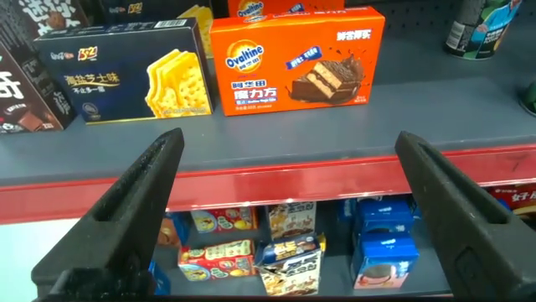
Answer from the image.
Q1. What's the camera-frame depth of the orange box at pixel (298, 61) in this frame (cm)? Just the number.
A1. 29.4

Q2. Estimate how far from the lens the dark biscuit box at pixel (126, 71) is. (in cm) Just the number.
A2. 29.4

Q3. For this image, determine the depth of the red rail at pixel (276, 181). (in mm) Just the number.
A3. 280

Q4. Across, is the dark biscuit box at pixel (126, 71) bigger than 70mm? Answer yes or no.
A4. yes

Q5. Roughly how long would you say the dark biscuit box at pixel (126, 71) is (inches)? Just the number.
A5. 6.6

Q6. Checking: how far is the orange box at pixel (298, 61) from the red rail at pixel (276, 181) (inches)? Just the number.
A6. 5.1

